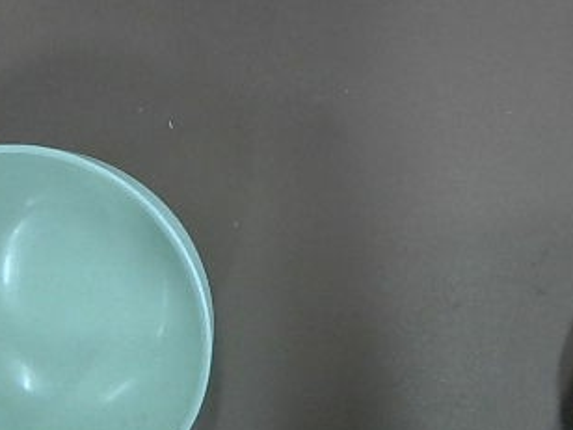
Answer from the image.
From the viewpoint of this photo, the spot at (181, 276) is 33 cm away.
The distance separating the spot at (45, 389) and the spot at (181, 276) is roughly 7 cm.
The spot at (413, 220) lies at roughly 34 cm from the camera.
